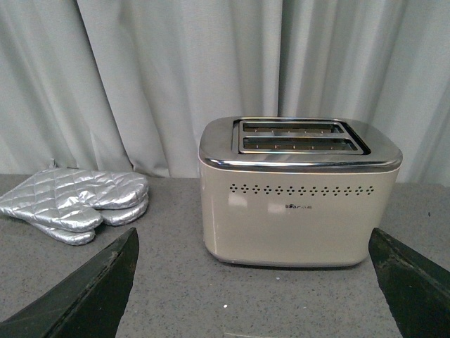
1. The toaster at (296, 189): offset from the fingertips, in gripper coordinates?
right 0.074 m, down 0.111 m and forward 0.197 m
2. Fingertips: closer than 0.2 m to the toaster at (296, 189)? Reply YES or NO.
NO
